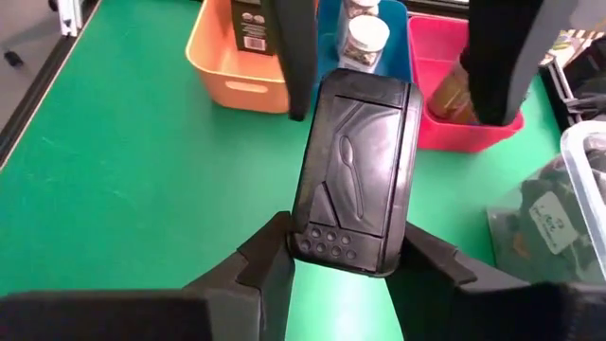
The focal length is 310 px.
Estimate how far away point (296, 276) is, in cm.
33.0
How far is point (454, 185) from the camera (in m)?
0.40
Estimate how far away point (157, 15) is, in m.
0.48
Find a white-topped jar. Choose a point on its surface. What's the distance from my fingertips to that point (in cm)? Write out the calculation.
Where the fingertips would meet: pixel (336, 225), depth ≈ 10.9 cm
White-topped jar: pixel (366, 38), depth ≈ 34.6 cm
Ahead = object depth - fingertip depth = 34.6 - 10.9 = 23.7 cm
Right of the fingertips ≈ 5.8 cm
Down from the fingertips ≈ -17.0 cm
Straight-line distance = sqrt(ahead^2 + right^2 + down^2) = sqrt(23.7^2 + 5.8^2 + (-17.0)^2) = 29.7 cm
